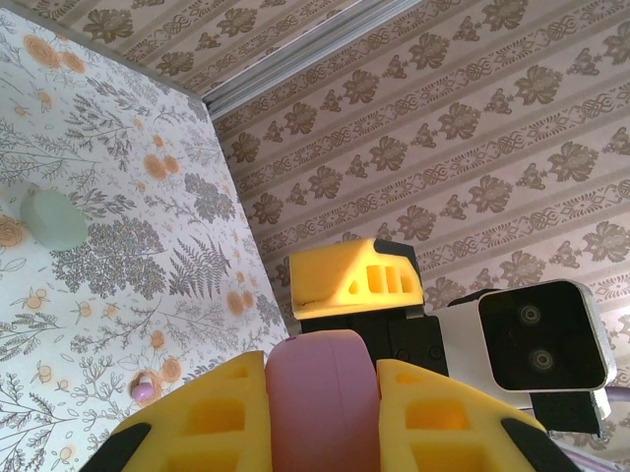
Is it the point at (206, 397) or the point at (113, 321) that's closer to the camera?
The point at (206, 397) is nearer the lens.

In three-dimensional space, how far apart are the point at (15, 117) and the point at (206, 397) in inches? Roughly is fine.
~18 inches

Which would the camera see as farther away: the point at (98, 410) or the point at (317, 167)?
The more distant is the point at (317, 167).

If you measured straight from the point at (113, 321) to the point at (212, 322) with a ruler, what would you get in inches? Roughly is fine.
I'd say 6 inches.

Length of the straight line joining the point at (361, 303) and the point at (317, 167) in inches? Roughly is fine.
~26 inches

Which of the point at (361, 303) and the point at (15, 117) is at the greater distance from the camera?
I think the point at (15, 117).

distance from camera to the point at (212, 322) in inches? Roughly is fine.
About 21 inches.

